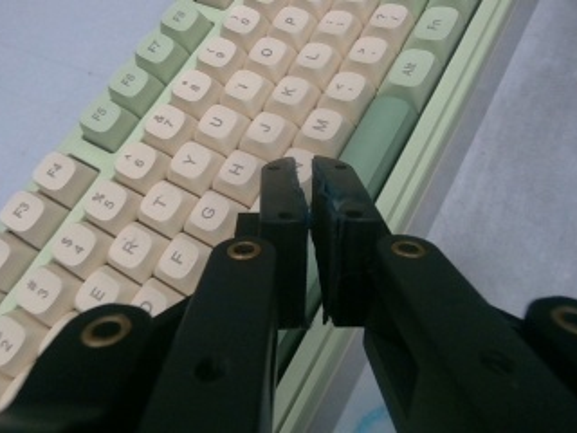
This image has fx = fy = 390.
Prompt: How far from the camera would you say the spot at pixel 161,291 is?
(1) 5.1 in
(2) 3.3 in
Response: 1

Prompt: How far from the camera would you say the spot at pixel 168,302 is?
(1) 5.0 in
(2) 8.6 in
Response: 1

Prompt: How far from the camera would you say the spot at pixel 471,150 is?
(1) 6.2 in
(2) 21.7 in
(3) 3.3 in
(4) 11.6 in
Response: 1

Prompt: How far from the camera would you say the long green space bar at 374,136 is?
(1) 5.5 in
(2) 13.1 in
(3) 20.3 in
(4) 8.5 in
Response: 1

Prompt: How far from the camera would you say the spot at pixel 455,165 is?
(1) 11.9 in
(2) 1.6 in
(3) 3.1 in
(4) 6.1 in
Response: 4

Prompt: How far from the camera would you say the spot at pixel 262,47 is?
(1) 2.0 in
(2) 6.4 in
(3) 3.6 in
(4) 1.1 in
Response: 2

